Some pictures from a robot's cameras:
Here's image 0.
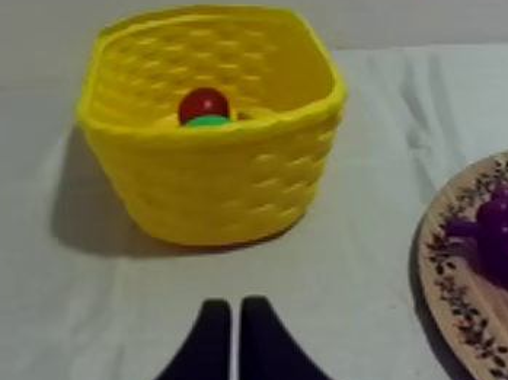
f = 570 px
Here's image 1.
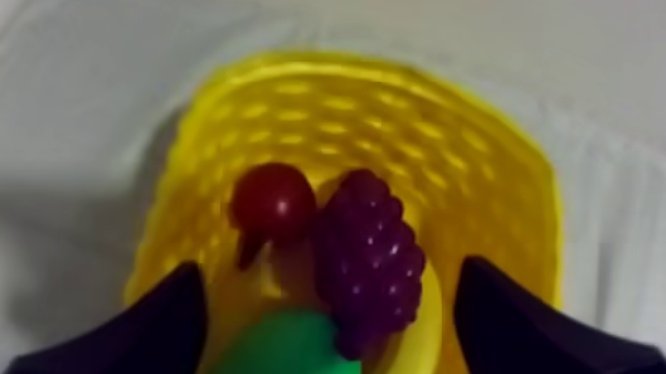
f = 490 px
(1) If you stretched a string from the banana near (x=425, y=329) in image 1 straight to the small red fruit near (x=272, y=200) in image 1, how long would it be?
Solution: approx. 12.1cm
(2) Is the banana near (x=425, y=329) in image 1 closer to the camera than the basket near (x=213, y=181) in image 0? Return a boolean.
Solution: true
